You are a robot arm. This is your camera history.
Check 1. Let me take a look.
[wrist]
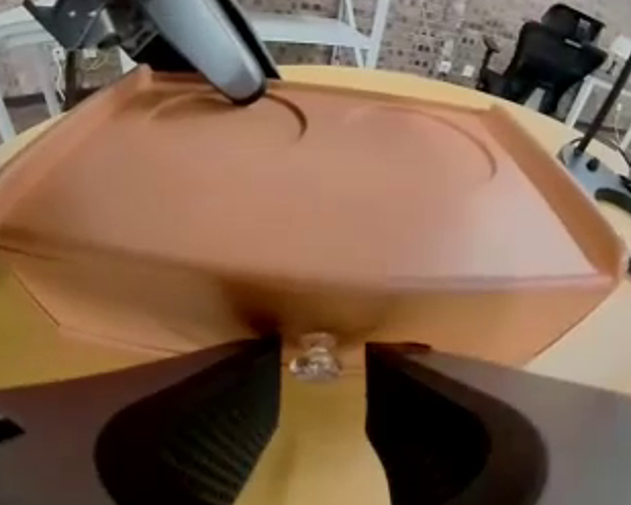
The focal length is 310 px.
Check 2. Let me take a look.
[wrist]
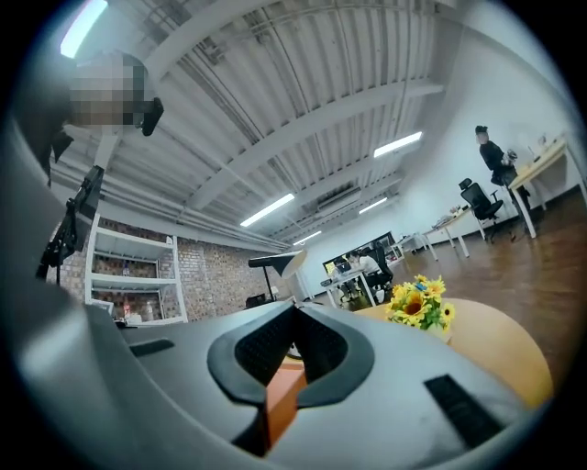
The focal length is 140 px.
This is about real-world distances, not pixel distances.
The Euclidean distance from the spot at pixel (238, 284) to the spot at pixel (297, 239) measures 285.4 cm.
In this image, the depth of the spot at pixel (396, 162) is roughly 332.0 cm.
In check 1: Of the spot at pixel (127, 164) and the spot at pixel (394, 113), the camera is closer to the spot at pixel (127, 164).
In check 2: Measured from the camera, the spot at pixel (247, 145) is 175.1 cm away.
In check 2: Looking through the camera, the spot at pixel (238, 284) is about 278.8 cm away.
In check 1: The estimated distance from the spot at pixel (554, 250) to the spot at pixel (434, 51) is 233.9 cm.
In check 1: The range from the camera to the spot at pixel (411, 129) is 14.3 cm.
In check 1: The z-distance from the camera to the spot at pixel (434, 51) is 179.6 cm.
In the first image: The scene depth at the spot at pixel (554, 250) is 9.8 cm.
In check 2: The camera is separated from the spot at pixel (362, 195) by 416.0 cm.
